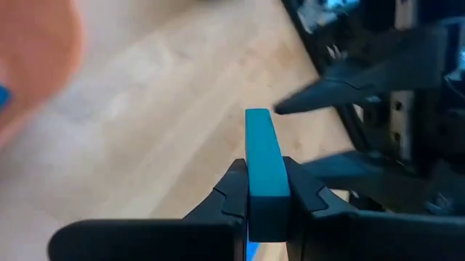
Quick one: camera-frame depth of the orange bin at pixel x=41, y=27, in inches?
5.1
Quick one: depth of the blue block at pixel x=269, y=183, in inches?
3.2
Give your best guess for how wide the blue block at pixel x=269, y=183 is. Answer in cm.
1.4
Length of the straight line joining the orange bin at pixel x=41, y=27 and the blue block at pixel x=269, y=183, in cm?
15.1
